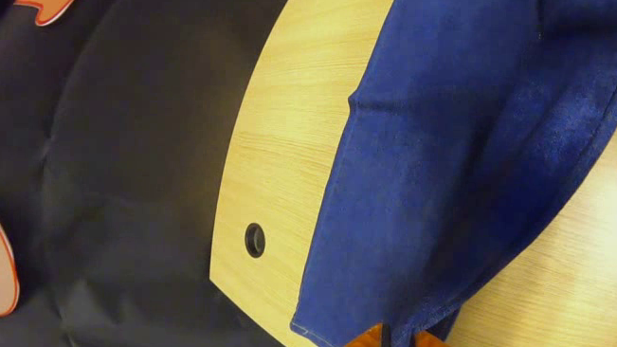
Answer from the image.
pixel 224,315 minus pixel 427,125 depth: 367 mm
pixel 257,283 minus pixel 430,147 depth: 195 mm
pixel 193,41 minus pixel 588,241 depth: 322 mm
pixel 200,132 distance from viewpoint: 524 mm
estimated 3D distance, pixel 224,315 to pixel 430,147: 621 mm
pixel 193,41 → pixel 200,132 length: 186 mm
